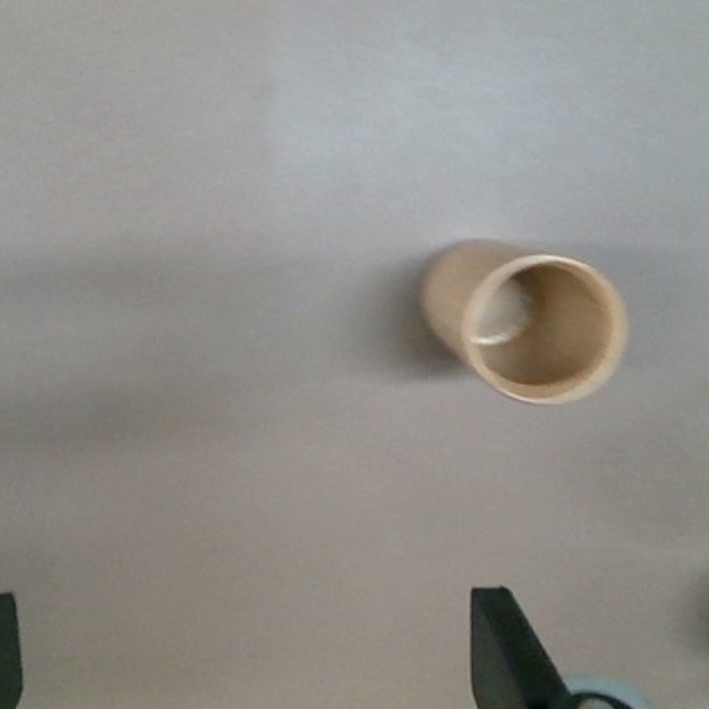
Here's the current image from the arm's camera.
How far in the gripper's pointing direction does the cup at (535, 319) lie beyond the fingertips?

Around 34.9 centimetres forward.

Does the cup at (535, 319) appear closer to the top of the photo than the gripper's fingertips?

Yes.

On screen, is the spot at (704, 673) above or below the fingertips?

In the picture, the spot at (704, 673) is below the fingertips.

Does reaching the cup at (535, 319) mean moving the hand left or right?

Easy: right.

